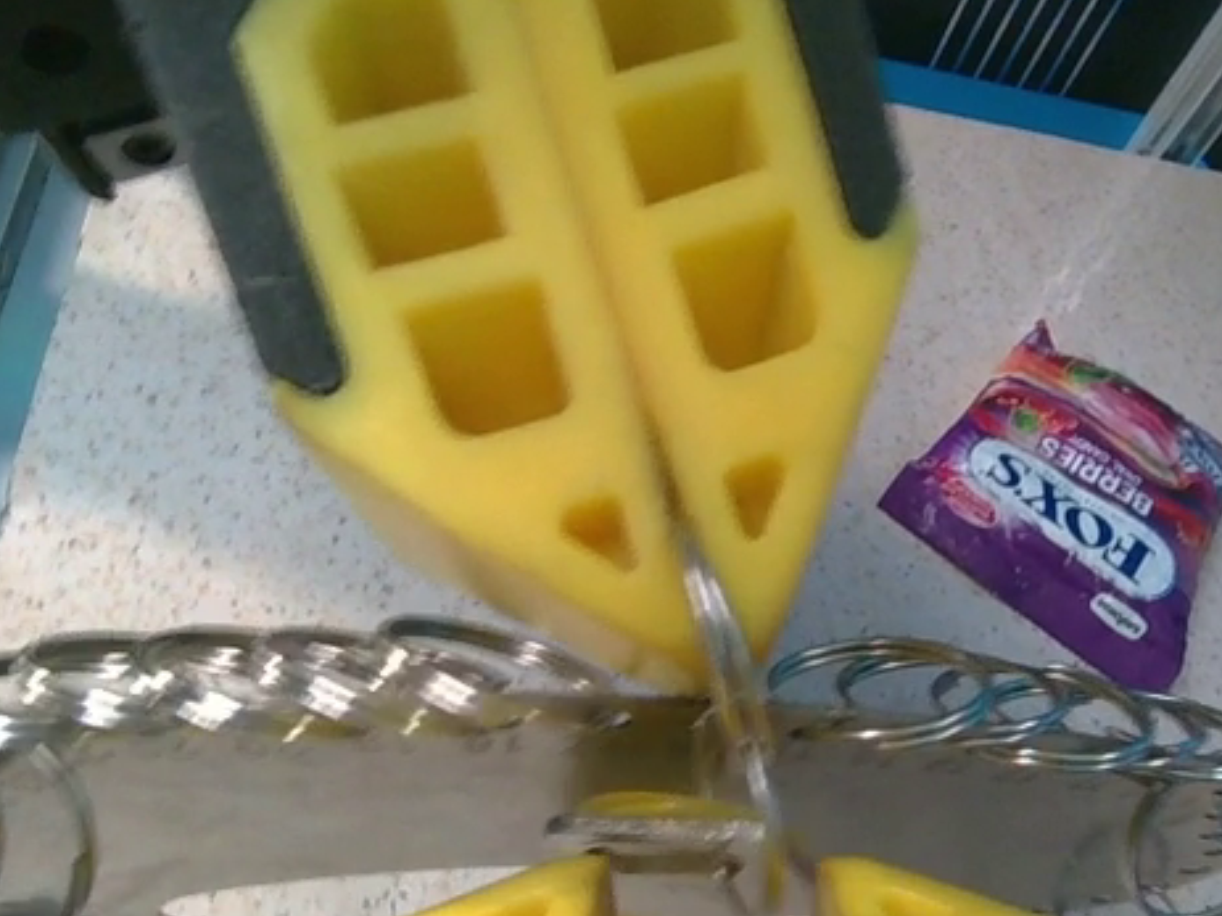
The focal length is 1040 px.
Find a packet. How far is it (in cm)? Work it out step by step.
Position in the image: (1072, 494)
Opposite edges: (965, 414), (1195, 582)
Apparent size = sqrt((1195 - 965)^2 + (582 - 414)^2) = 285 px
True size: about 11.8 cm
Distance = focal length * true size / apparent size = 1040 * 11.8 / 285 = 43.1 cm
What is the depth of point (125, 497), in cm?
33.3
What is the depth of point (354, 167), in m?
0.073
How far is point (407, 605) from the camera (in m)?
0.340
